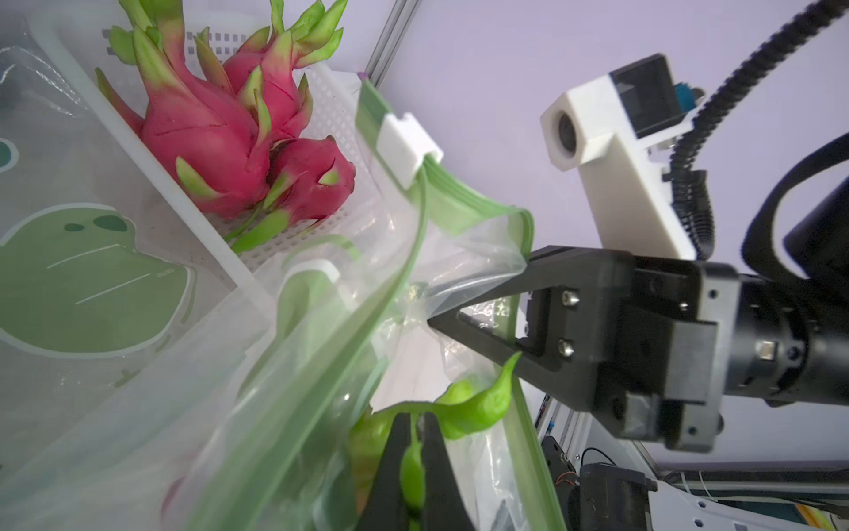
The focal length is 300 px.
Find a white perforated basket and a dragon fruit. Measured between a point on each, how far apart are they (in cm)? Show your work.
White perforated basket: pixel (69, 28), depth ≈ 25.0 cm
Dragon fruit: pixel (314, 172), depth ≈ 33.4 cm
Gap in the image plane ≈ 20.0 cm
Depth gap = 33.4 - 25.0 = 8.4 cm
Straight-line distance = sqrt(gap in the image plane^2 + depth gap^2) = sqrt(20.0^2 + 8.4^2) = 21.7 cm
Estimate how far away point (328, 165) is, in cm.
34.5
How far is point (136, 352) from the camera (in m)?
0.205
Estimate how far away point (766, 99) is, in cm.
36.8
